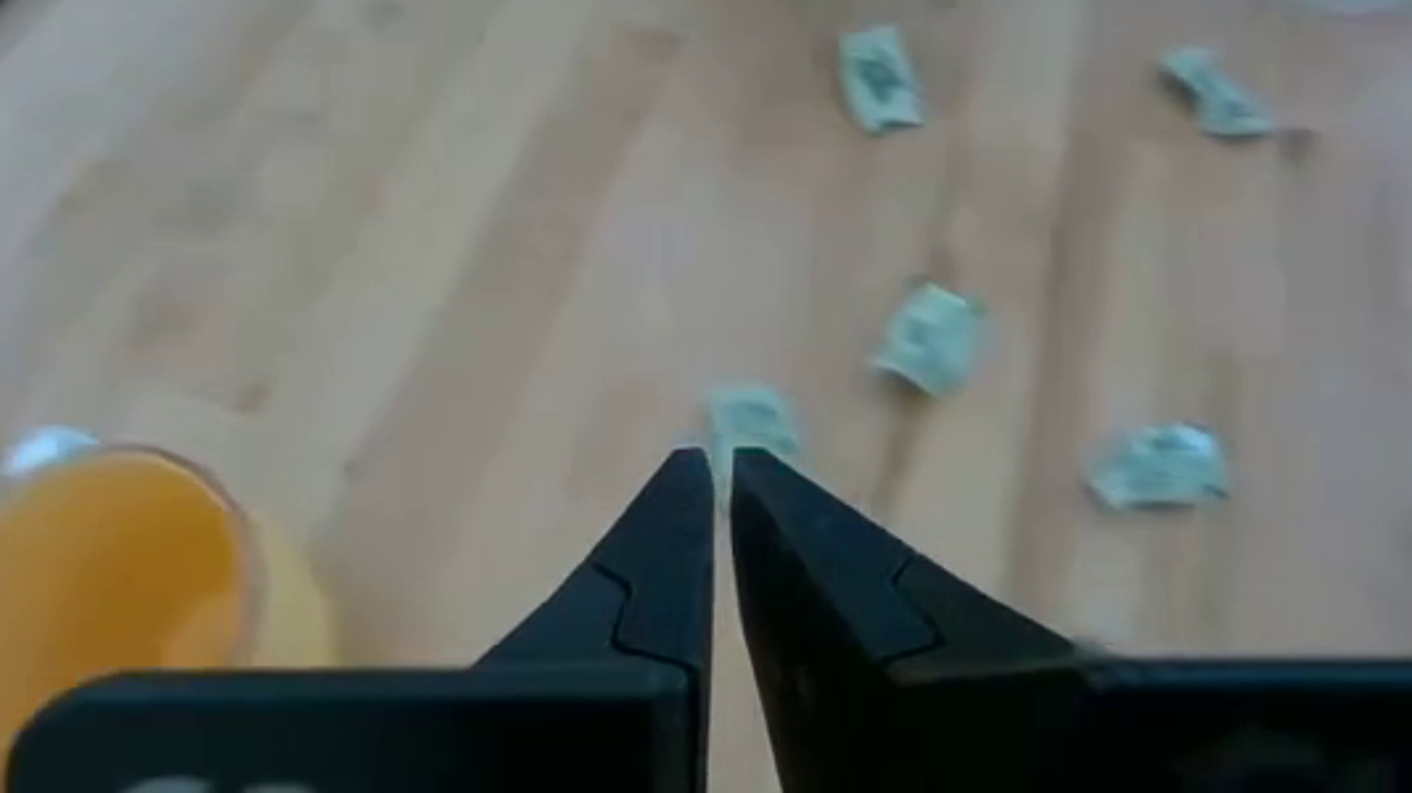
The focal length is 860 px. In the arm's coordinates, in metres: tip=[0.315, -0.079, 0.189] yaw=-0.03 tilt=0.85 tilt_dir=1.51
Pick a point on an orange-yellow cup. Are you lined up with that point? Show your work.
Orange-yellow cup: at (112, 572)
Spot straight below the gripper: (644, 674)
Offset right in the image: about -0.151 m
Offset up in the image: about 0.017 m
Image right, in the arm's axes = (cos(yaw), sin(yaw)) = (cos(-0.03), sin(-0.03)) = (1.000, -0.030)
Image up, in the arm's axes = (-sin(yaw), cos(yaw)) = (0.030, 1.000)
Move = offset right * image right + offset up * image up = -0.151 * (1.000, -0.030) + 0.017 * (0.030, 1.000) = (-0.150, 0.022) m
Goal = tip + move = (0.315, -0.079) + (-0.150, 0.022) = (0.165, -0.057) m
Distance to move = sqrt((-0.150)^2 + 0.022^2) = 0.152 m
Lined up (within 0.02 m)? 0.152 >= 0.02, so no
